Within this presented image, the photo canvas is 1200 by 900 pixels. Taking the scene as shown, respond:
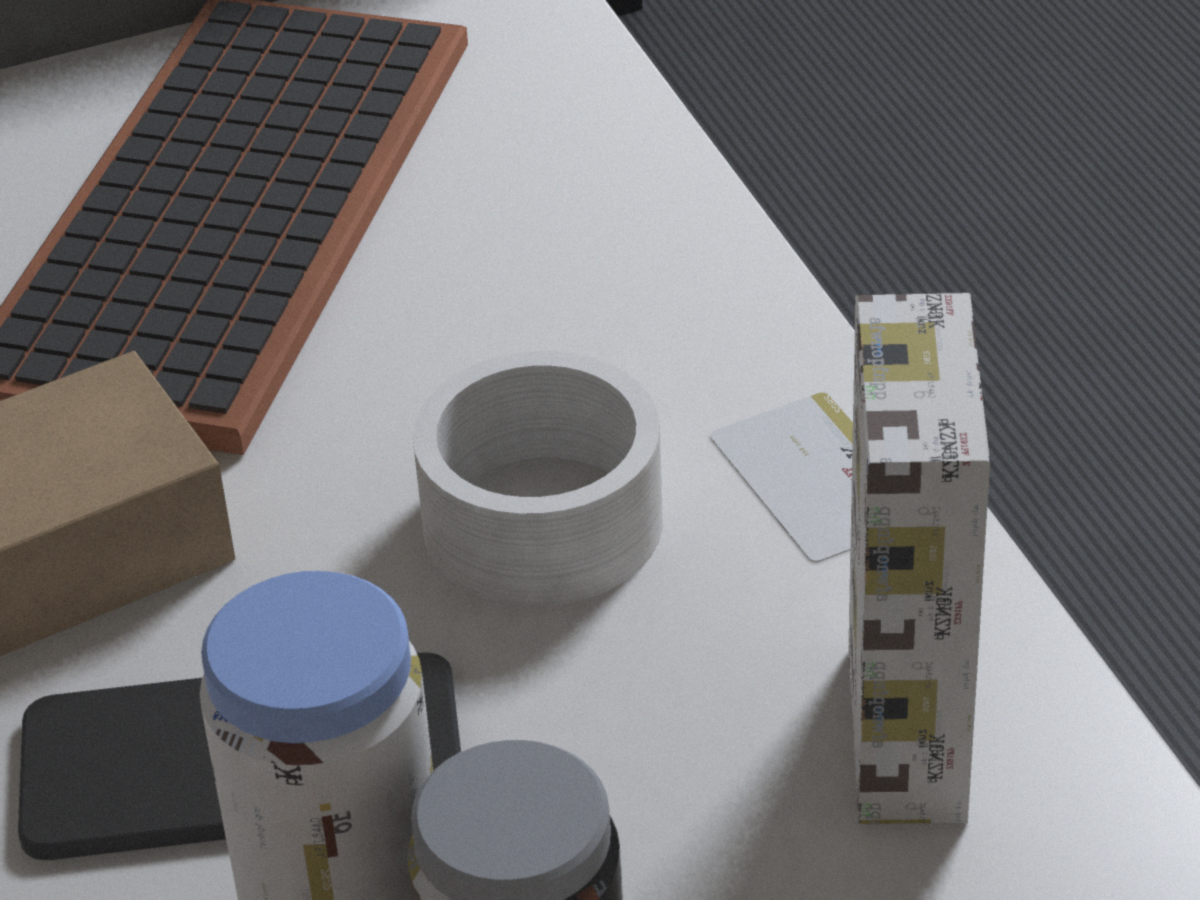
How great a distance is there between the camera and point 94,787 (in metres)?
1.036

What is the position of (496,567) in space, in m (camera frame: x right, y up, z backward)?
(-0.039, -0.044, -1.097)

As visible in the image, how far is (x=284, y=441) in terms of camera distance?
1.185 m

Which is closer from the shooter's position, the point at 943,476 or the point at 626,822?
the point at 943,476

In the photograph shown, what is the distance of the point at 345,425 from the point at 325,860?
30.3 cm

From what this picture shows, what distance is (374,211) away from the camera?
129.2 cm

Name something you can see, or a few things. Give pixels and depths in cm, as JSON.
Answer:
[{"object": "box", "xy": [916, 555], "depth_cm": 93.3}, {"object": "card", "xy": [799, 469], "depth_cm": 115.8}]

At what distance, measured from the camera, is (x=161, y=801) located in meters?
1.030

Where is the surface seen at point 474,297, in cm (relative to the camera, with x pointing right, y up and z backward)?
(-5.3, 6.5, -125.0)

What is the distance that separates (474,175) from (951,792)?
16.93 inches

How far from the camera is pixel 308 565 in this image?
44.47 inches

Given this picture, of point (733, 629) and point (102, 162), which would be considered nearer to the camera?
point (733, 629)

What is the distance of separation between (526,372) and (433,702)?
149 millimetres

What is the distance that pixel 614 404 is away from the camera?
1.134 metres

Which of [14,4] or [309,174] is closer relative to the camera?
[309,174]

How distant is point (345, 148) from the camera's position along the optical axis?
1307 millimetres

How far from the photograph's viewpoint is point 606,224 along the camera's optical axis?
1.285 metres
